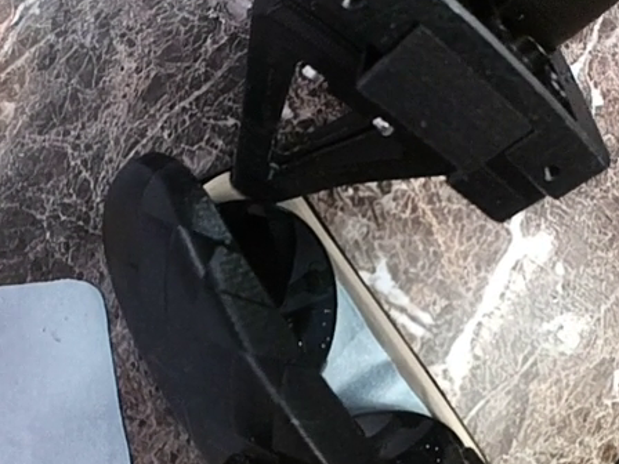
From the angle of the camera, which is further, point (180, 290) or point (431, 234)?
point (431, 234)

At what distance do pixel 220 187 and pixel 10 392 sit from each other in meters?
0.122

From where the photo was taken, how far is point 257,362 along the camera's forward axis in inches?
3.71

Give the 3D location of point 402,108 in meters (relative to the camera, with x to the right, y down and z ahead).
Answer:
(0.014, -0.019, 0.071)

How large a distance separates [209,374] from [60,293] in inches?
3.65

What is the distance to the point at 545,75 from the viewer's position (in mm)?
76

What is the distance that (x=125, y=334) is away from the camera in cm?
16.4

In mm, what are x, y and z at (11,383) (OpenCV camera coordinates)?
(-121, 61, 160)

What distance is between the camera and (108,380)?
161 millimetres

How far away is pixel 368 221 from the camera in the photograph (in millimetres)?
169

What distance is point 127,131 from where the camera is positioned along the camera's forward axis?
0.564 feet

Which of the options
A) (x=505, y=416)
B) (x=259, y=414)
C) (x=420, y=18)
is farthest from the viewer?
(x=505, y=416)

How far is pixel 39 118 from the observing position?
173 millimetres

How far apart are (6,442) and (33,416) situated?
2.1 centimetres

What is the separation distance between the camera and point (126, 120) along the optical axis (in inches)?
6.79

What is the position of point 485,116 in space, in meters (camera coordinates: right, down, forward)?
(0.027, -0.018, 0.068)

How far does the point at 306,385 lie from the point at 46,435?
13.3cm

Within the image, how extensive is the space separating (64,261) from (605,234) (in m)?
0.216

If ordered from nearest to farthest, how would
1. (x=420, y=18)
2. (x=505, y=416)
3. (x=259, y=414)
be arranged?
(x=420, y=18) → (x=259, y=414) → (x=505, y=416)

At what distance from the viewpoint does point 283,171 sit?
0.145 metres

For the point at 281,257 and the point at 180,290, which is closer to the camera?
the point at 180,290

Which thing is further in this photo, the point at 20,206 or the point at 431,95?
the point at 20,206

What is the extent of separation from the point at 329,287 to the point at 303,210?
2.9cm
